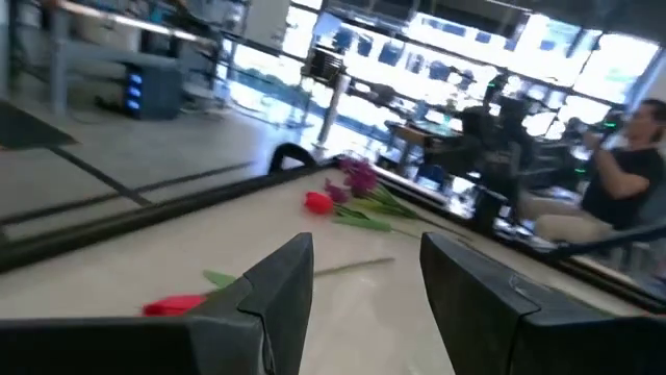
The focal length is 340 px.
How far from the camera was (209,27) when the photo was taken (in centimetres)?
402.3

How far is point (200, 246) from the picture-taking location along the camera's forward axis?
39.2 centimetres

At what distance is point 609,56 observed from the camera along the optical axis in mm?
3256

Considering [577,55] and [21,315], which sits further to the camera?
[577,55]

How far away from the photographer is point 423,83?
3731mm

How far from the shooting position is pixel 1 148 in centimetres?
206.0

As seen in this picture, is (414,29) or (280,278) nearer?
(280,278)

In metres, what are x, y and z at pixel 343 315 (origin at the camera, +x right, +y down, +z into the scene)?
(0.008, 0.132, 0.358)

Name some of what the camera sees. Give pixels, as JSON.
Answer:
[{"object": "person", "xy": [624, 177]}]

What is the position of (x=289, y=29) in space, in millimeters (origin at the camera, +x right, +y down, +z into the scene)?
(-591, -2045, 4257)

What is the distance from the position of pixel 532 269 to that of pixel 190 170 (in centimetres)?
260.0

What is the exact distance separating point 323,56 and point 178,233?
3981 millimetres

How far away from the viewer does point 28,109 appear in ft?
8.944

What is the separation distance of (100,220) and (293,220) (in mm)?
249

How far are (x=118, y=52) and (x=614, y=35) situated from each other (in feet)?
15.527

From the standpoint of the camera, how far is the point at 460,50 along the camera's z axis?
11.918ft

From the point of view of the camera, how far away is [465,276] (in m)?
0.076

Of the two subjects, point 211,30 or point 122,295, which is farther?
point 211,30
